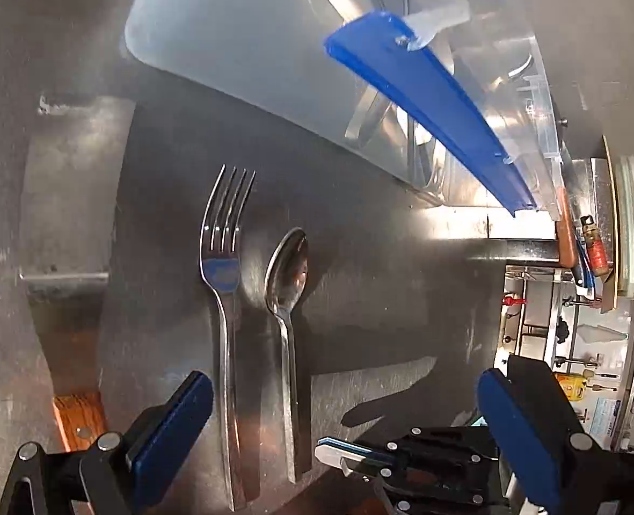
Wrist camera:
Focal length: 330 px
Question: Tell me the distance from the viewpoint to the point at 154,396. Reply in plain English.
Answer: In camera coordinates, the point at 154,396 has a depth of 0.138m.

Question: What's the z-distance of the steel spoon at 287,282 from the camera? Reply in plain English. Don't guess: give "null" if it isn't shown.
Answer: From the viewpoint of this photo, the steel spoon at 287,282 is 0.202m away.

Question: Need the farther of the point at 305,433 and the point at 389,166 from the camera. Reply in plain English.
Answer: Comparing the point at 305,433 with the point at 389,166, the object at greater depth is the point at 389,166.

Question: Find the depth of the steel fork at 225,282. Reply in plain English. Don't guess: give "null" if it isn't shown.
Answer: The distance between the lens and the steel fork at 225,282 is 0.171m.

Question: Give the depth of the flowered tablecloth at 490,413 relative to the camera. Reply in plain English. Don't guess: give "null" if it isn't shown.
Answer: null

